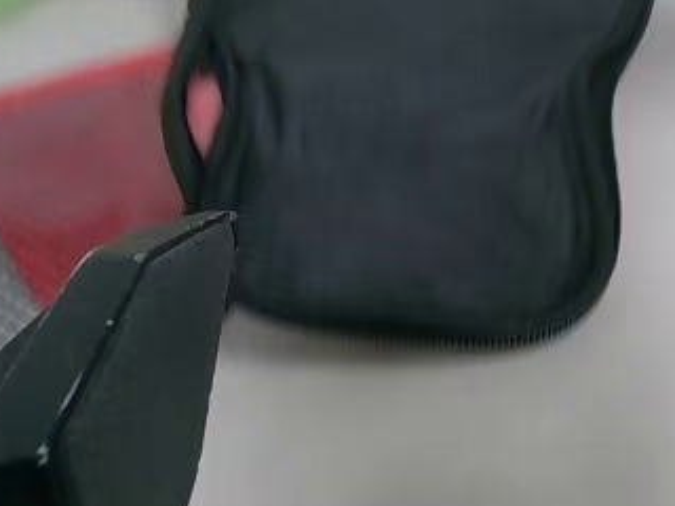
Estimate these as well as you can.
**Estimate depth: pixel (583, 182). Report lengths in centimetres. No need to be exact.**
23 cm

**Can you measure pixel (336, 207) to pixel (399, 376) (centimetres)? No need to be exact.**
5 cm

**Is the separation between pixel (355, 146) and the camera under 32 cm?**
yes

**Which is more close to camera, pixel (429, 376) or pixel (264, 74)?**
pixel (429, 376)

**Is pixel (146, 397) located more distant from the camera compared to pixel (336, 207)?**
no

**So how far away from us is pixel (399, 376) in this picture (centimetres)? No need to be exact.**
21 cm

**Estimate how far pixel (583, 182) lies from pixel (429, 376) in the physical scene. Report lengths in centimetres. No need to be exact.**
7 cm

